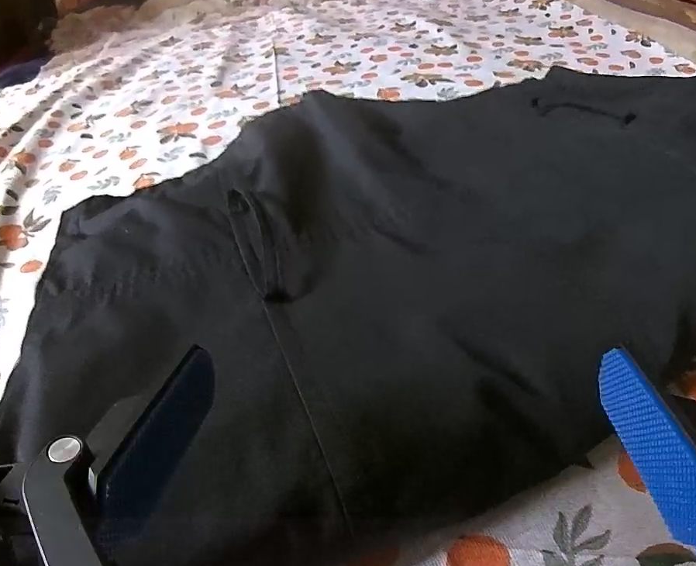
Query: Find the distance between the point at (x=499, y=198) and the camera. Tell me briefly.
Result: Roughly 9.1 in.
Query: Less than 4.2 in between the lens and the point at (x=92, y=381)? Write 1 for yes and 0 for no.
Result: 0
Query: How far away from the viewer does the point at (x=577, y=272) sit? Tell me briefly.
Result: 6.9 in, roughly.
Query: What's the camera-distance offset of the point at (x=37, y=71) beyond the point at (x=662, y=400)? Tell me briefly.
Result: Approximately 32.6 in.
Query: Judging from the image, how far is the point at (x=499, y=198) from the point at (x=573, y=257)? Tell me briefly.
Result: They're about 2.4 in apart.
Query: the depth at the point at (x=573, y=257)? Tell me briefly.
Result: Depth: 7.2 in.
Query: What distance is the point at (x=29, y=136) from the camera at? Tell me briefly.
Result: It's 19.2 in away.
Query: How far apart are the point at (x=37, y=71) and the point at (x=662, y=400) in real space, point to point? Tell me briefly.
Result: Somewhere around 50.7 in.
